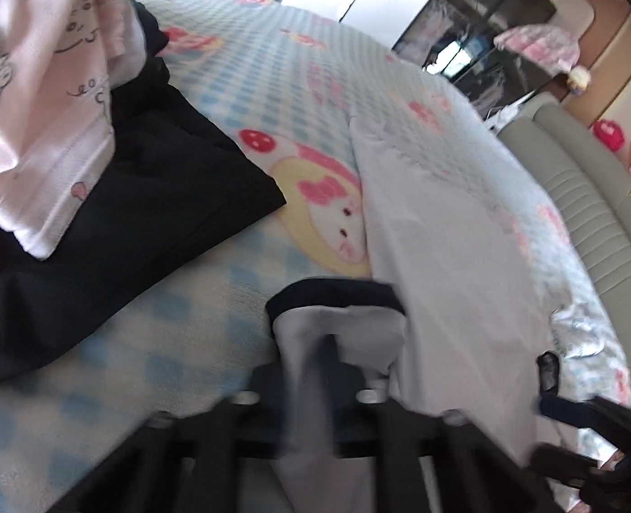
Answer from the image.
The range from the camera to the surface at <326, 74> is 416 mm.
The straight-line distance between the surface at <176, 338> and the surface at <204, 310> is 18 mm.
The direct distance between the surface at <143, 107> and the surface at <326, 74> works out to 368 mm.
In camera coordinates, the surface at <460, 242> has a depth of 280 mm.
